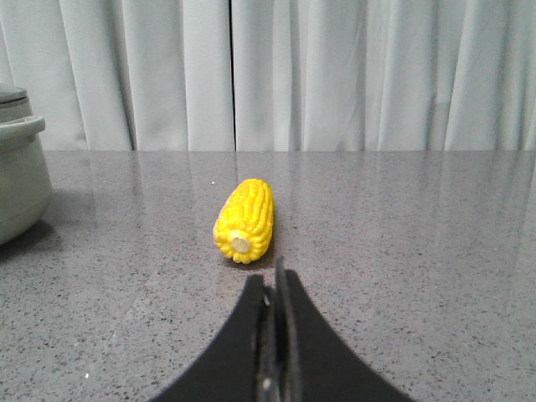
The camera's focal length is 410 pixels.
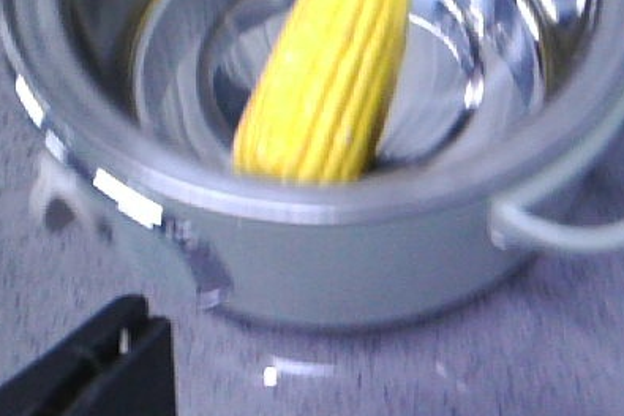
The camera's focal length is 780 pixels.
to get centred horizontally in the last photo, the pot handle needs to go left.
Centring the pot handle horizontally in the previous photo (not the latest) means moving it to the right.
